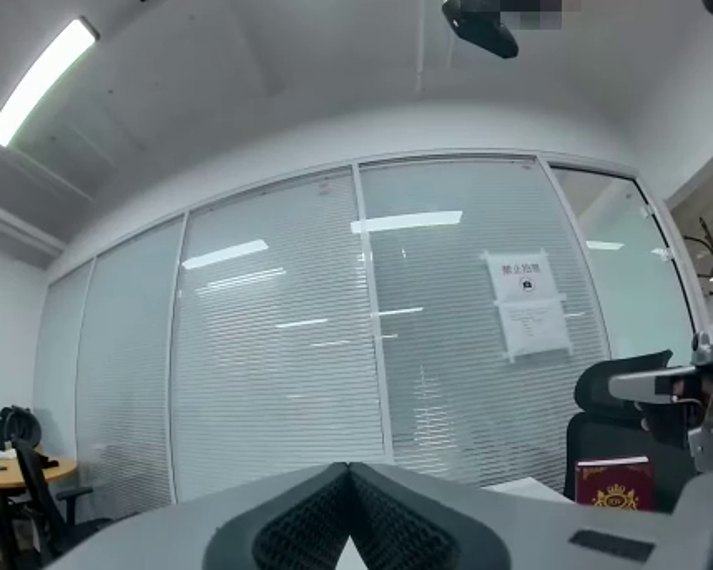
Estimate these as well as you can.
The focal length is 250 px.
The distance between the lens and the surface at (429, 140) is 144.0 cm.
Of the surface at (318, 256) and the surface at (220, 168), the shallower in depth is the surface at (318, 256).
The distance between the camera and the surface at (334, 296) comes out to 111.4 cm.
The surface at (411, 346) is at a depth of 98.5 cm.
Seen from the camera, the surface at (324, 301) lies at a depth of 111.0 cm.
The 3D distance between the surface at (220, 168) and the surface at (324, 301) comes to 130.0 cm.
